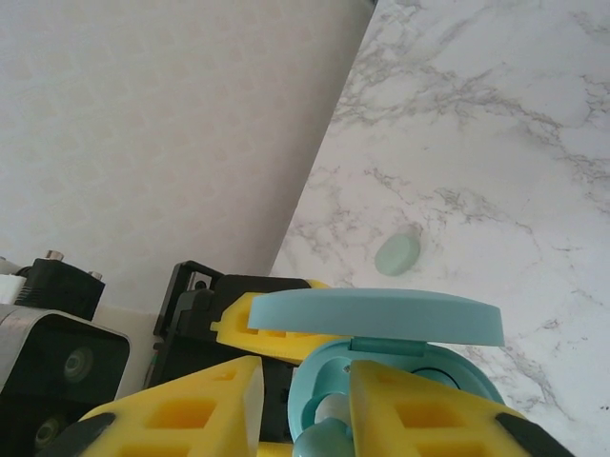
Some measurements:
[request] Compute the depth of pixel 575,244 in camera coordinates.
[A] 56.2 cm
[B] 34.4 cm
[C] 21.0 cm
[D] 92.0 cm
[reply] [B]
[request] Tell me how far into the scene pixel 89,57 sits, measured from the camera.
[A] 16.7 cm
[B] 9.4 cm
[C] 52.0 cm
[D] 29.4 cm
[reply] [C]
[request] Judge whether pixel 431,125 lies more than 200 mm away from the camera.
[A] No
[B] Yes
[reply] [B]
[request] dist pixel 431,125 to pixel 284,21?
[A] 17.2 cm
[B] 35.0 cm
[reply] [B]
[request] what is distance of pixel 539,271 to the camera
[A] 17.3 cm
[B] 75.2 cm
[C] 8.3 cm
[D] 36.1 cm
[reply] [D]
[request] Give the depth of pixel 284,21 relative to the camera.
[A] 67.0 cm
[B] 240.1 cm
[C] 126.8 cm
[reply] [A]
